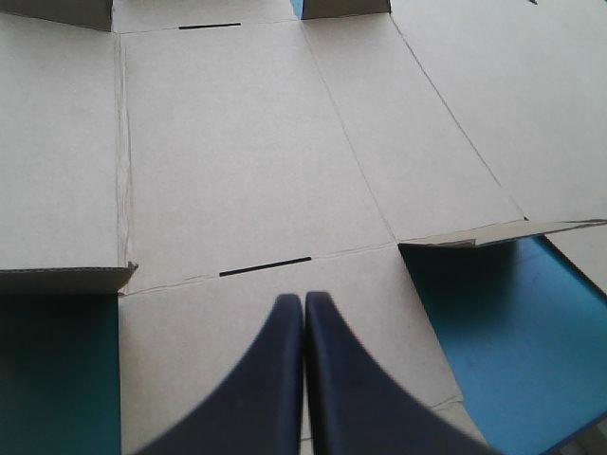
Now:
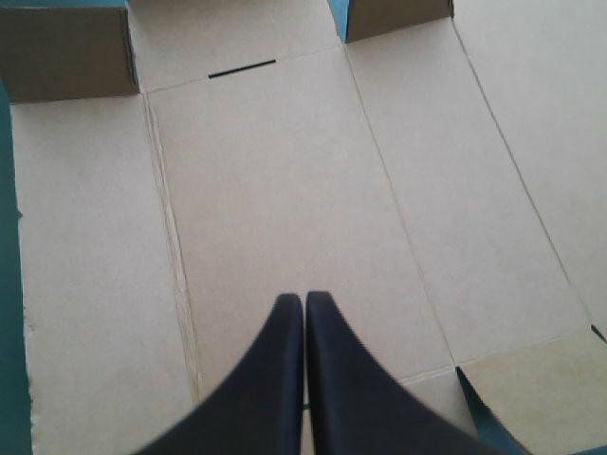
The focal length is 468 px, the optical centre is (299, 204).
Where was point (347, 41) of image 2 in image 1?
[303, 18]
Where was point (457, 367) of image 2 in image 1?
[399, 244]
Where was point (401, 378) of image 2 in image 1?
[344, 251]
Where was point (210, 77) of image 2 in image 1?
[180, 28]
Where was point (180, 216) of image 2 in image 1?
[134, 116]
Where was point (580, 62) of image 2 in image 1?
[494, 48]
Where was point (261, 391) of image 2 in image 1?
on the gripper
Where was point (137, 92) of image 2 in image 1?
[110, 31]
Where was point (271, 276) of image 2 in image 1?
[219, 165]
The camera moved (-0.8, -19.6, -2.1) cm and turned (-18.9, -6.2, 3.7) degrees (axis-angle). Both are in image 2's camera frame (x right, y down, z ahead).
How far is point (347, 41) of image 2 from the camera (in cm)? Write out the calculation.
Same point in image 1: (303, 18)
Lens distortion: small
Without the rotation = (303, 18) rotated by (18.9, 6.2, -3.7) degrees = (340, -200)
Disparity in y = -200 - 41 = -241 px
Pixels from centre = -200 - 204 = -404 px
Depth = (focal length × move down - pixels from centre × move ahead) / disparity = (468 × (-19.6) - (-404) × (-2.1)) / (-241) = (-9172.8 - 848.4) / (-241) = -10021.2 / (-241) = 41.6 cm
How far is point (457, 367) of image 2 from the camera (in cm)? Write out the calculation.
Same point in image 1: (399, 244)
Lens distortion: small
Without the rotation = (399, 244) rotated by (18.9, 6.2, -3.7) degrees = (455, 77)
Disparity in y = 77 - 367 = -290 px
Pixels from centre = 77 - 204 = -127 px
Depth = (focal length × move down - pixels from centre × move ahead) / disparity = (468 × (-19.6) - (-127) × (-2.1)) / (-290) = (-9172.8 - 266.7) / (-290) = -9439.5 / (-290) = 32.5 cm
